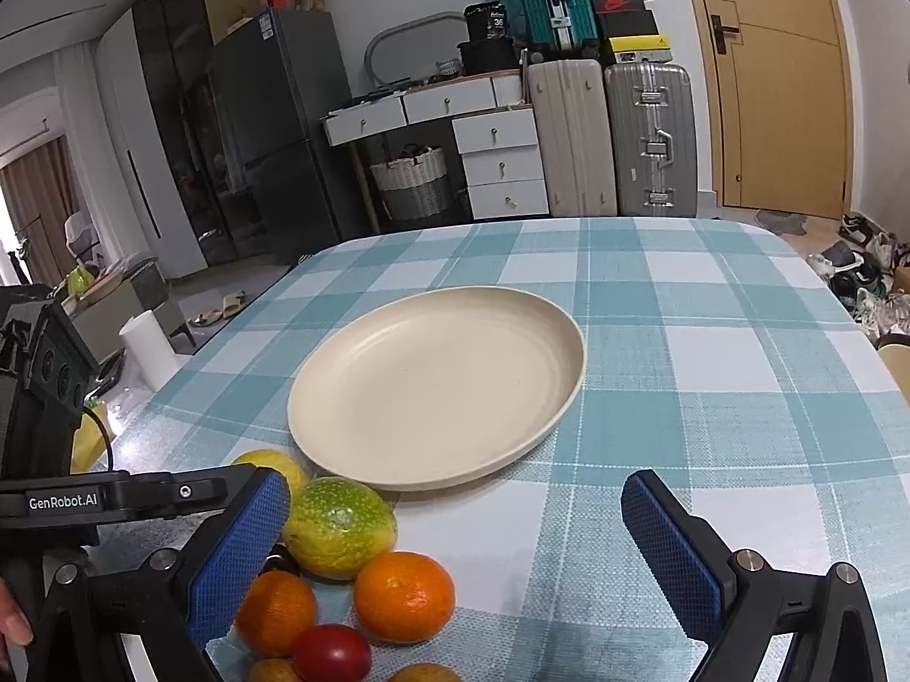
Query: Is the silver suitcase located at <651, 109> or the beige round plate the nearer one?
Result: beige round plate
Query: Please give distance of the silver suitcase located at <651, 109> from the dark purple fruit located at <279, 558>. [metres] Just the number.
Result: 1.703
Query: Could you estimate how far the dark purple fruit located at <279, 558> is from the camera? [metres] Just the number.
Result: 0.169
